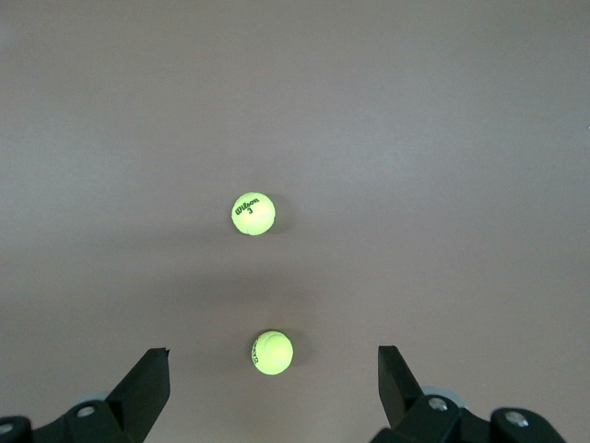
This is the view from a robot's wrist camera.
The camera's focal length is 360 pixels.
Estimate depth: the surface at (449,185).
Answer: Its depth is about 0.580 m.
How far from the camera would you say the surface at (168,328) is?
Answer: The surface at (168,328) sits about 0.624 m away.
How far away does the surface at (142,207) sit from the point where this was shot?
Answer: Maybe 0.605 m.
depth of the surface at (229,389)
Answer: Estimated at 0.631 m.
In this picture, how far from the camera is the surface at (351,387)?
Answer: It's 0.622 m away.
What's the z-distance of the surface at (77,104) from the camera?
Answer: Maybe 0.592 m.
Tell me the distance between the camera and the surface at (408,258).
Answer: The depth is 0.595 m.
